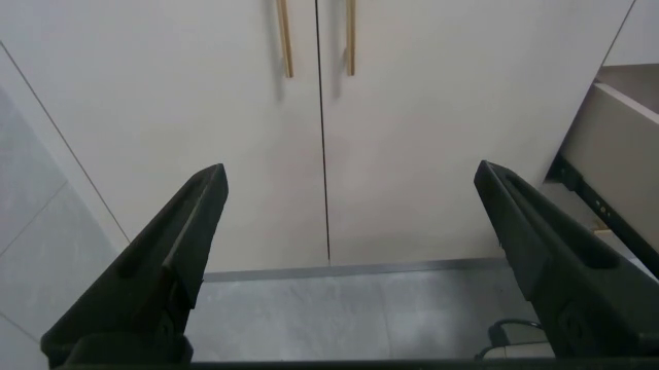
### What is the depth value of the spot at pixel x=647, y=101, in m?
0.529

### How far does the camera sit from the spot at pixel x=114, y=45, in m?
0.423

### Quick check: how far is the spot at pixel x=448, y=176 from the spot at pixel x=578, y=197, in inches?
11.0

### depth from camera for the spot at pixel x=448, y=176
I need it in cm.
60.5

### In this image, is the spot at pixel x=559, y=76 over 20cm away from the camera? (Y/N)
Y

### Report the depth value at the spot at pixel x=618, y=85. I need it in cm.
51.2

